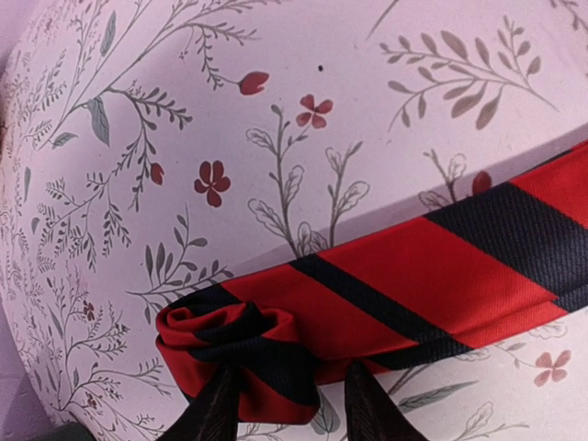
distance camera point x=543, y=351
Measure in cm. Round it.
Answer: 7 cm from the camera.
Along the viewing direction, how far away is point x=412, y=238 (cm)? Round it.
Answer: About 8 cm from the camera.
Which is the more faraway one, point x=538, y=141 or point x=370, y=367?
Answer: It would be point x=370, y=367.
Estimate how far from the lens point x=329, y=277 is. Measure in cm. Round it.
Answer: That's 9 cm.
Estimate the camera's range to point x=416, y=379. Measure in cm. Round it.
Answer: About 9 cm from the camera.
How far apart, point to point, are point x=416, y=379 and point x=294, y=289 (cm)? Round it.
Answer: roughly 5 cm
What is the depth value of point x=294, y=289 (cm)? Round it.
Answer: Approximately 9 cm.
